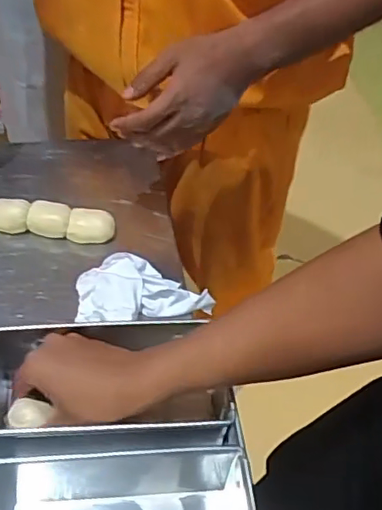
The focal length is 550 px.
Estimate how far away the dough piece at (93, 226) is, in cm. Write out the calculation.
Endpoints: (67, 226), (115, 226)
Physical size ≈ 5.9 cm
Apparent size = 115 - 67 = 48 px
Depth = focal length × physical size / apparent size = 550 × 5.9 / 48 = 67.6 cm
